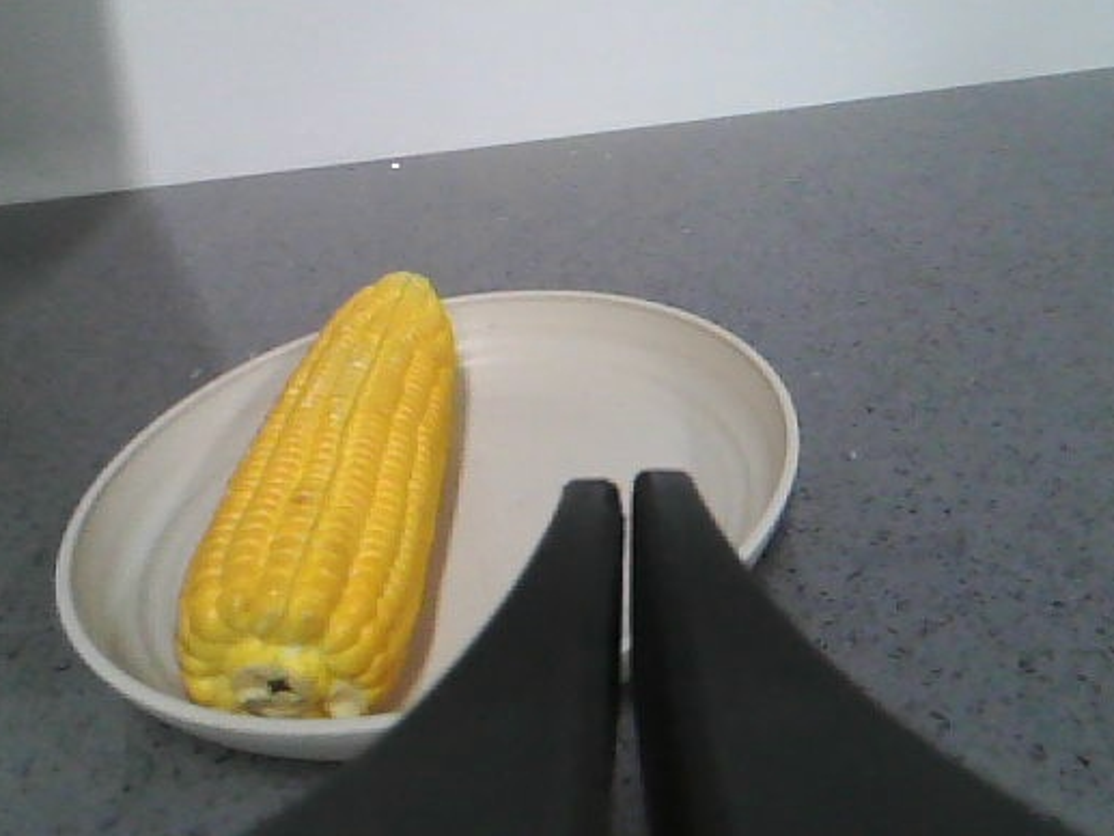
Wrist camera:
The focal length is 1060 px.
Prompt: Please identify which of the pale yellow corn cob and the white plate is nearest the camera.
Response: the pale yellow corn cob

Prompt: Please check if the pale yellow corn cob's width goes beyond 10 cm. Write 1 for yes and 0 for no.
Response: 0

